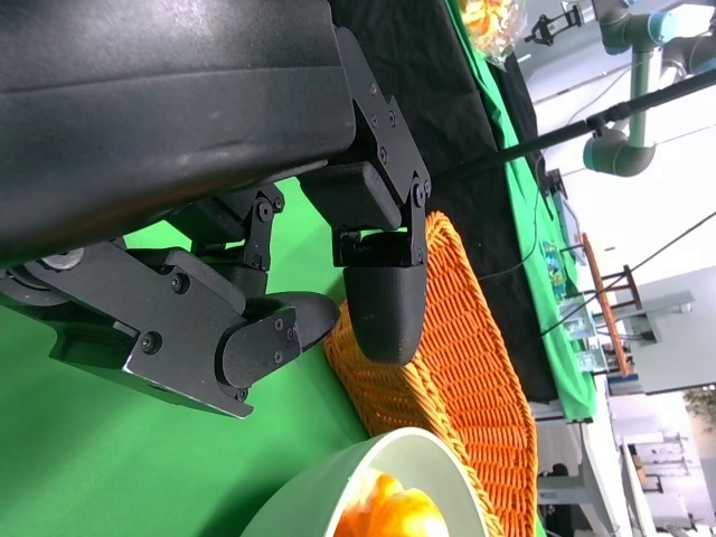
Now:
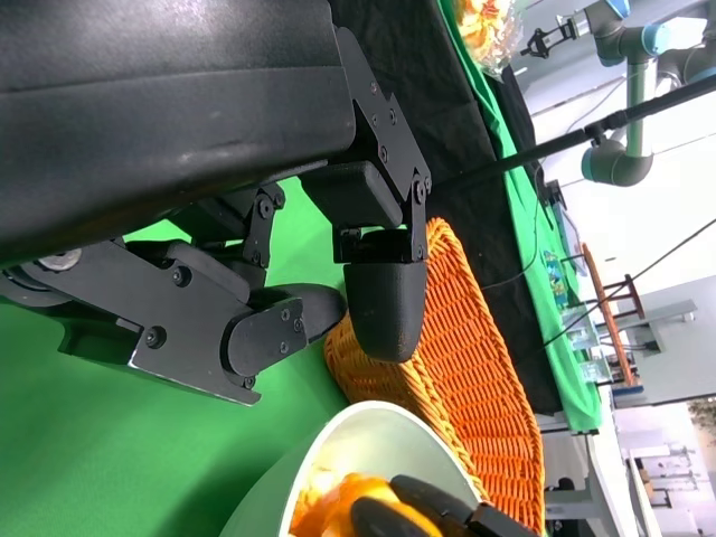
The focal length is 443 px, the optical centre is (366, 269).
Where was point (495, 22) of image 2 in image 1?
[498, 10]
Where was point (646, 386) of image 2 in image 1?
[641, 375]
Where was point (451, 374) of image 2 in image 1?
[448, 365]
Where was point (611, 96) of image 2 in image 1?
[615, 85]
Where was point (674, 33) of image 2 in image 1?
[680, 20]
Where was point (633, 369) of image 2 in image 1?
[629, 358]
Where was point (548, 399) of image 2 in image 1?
[544, 388]
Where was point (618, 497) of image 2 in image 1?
[609, 483]
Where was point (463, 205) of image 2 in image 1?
[463, 195]
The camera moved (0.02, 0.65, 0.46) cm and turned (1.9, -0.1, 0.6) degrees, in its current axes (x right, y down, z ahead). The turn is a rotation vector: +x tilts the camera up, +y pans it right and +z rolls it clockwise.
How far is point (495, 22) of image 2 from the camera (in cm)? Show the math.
Same point in image 1: (498, 10)
Lens distortion: small
Without the rotation = (498, 10) rotated by (-1.9, 0.1, -0.6) degrees = (494, 28)
Disparity in y = 28 - 22 = 6 px, too small to triangulate
Estimated depth ≈ 79.7 cm
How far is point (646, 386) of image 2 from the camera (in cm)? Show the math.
Same point in image 1: (641, 375)
Lens distortion: small
Without the rotation = (641, 375) rotated by (-1.9, 0.1, -0.6) degrees = (646, 388)
Disparity in y = 388 - 386 = 2 px, too small to triangulate
Estimated depth ≈ 133.3 cm
